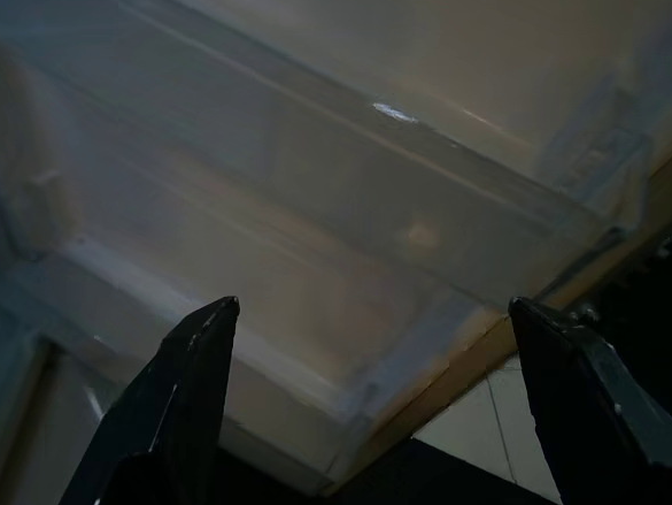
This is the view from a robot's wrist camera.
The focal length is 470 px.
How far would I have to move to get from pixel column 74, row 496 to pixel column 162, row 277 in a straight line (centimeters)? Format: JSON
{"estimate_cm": 50.7}

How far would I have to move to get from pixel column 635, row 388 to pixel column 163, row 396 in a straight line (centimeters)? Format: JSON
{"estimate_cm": 7.4}

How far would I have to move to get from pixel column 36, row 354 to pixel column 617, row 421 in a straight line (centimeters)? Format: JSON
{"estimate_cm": 75.9}

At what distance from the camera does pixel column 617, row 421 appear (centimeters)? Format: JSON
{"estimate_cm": 6.8}

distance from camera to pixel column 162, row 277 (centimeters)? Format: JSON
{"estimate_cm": 54.5}

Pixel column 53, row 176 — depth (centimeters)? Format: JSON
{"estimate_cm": 48.5}

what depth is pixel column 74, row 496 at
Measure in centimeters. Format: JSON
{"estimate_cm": 6.5}

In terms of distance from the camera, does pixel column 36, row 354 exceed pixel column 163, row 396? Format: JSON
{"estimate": true}

